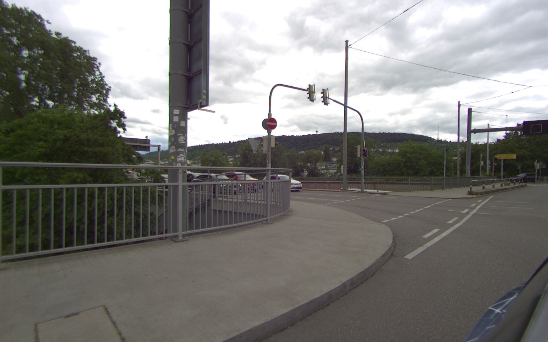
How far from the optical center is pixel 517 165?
60.6 m

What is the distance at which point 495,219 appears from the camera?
9219mm

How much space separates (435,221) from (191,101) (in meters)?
8.01

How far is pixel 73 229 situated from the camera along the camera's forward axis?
1285cm

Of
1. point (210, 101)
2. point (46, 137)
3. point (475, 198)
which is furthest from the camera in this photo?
point (475, 198)

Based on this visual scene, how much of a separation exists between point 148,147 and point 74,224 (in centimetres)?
3898

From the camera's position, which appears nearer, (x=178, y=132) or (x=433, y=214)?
(x=178, y=132)

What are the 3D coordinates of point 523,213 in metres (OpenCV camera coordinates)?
(9.42, 1.64, 10.56)

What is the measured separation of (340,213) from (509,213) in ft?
23.2

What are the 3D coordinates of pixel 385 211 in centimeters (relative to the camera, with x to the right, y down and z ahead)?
(451, 164, 1114)

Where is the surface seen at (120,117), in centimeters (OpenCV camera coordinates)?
(-717, -232, 1352)

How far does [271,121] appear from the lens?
14.2m

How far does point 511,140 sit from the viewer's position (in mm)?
60272

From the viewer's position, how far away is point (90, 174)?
1380cm

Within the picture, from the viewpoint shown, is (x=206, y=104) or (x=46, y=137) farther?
(x=46, y=137)

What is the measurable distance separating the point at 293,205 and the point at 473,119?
2756 cm

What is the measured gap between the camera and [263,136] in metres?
14.4

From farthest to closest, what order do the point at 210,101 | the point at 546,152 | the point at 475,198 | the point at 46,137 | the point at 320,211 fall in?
the point at 546,152, the point at 475,198, the point at 46,137, the point at 320,211, the point at 210,101

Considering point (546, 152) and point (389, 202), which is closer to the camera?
point (389, 202)

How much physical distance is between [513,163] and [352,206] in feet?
227

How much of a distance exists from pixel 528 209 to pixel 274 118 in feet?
38.0

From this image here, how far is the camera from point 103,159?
12.3m

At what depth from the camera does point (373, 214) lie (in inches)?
409
